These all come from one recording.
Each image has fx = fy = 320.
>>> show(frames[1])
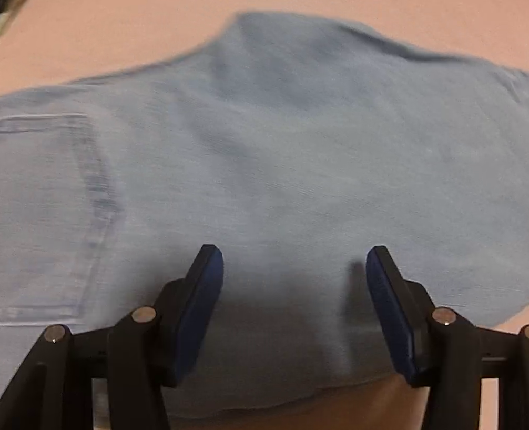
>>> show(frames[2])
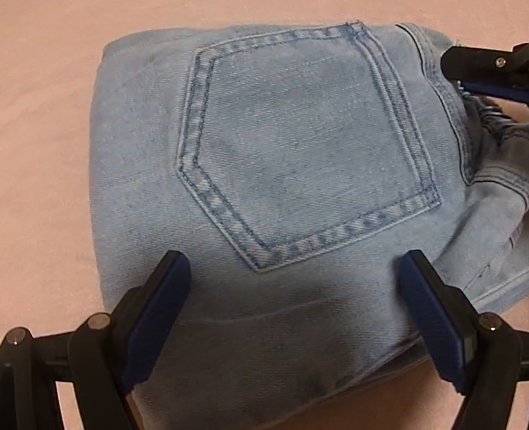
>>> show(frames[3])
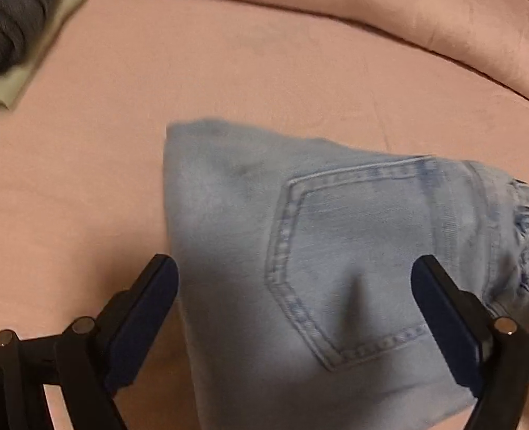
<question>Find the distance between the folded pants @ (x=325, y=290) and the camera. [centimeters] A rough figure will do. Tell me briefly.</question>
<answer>Roughly 14 cm.</answer>
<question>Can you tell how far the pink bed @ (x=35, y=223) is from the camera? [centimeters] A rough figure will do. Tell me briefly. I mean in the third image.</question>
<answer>It's 15 cm away.</answer>
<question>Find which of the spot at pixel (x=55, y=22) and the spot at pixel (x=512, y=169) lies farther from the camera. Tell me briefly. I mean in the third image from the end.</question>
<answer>I'd go with the spot at pixel (x=55, y=22).</answer>
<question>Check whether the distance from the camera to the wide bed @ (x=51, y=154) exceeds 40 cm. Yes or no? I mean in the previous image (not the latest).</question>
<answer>No.</answer>
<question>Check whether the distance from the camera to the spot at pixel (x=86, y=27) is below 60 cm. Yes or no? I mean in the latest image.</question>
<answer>Yes.</answer>
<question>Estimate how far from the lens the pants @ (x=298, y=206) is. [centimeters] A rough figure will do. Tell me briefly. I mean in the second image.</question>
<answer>The depth is 13 cm.</answer>
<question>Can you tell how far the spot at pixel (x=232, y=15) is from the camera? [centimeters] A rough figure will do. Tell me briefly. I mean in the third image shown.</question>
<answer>27 cm from the camera.</answer>
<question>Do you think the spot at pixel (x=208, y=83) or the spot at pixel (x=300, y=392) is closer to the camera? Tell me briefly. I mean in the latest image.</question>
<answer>Looks like the spot at pixel (x=300, y=392).</answer>
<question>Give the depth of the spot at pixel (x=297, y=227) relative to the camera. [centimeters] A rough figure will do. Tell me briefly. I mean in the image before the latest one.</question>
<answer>It's roughly 12 cm from the lens.</answer>
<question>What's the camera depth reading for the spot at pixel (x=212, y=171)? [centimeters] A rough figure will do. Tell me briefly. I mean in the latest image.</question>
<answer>17 cm.</answer>
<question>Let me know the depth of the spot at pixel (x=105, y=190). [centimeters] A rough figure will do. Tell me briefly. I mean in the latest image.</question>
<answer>17 cm from the camera.</answer>
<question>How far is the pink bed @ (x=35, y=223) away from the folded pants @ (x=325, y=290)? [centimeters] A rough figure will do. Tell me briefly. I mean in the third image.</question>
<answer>Looks like 16 cm.</answer>
